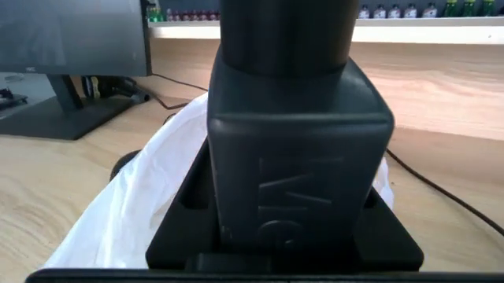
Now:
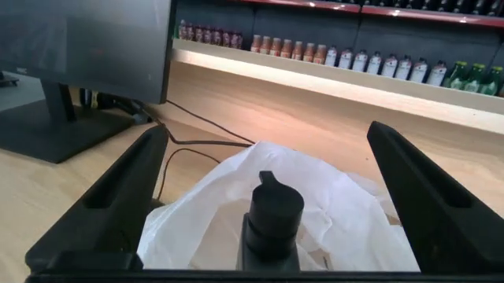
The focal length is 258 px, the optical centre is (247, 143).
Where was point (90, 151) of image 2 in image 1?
[99, 128]
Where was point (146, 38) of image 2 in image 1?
[124, 22]
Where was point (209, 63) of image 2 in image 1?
[180, 33]
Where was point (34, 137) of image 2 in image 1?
[52, 125]
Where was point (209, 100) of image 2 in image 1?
[193, 71]
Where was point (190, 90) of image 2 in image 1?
[176, 66]
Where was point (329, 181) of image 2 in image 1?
hidden
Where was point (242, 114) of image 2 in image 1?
hidden
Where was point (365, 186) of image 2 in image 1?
hidden
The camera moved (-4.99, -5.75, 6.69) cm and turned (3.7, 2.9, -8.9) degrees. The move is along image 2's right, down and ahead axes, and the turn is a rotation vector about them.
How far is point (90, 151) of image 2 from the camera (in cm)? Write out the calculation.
Match in image 1: (99, 128)
Lens distortion: small
Corrected for the turn = (99, 128) rotated by (-3.7, -2.9, 8.9) degrees = (85, 120)
Disparity in y = 120 - 151 = -31 px
Pixels from centre = 120 - 143 = -23 px
Depth = (focal length * move down - pixels from centre * move ahead) / disparity = (258 * (-5.75) - (-23) * 6.69) / (-31) = (-1483.5 - (-153.87)) / (-31) = -1329.63 / (-31) = 42.9 cm
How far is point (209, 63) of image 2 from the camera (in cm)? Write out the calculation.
Match in image 1: (180, 33)
Lens distortion: small
Corrected for the turn = (180, 33) rotated by (-3.7, -2.9, 8.9) degrees = (184, 41)
Disparity in x = 184 - 209 = -25 px
Pixels from centre = 184 - 247 = -63 px
Depth = (focal length * move right - pixels from centre * move ahead) / disparity = (258 * (-4.99) - (-63) * 6.69) / (-25) = (-1287.42 - (-421.47)) / (-25) = -865.95 / (-25) = 34.6 cm
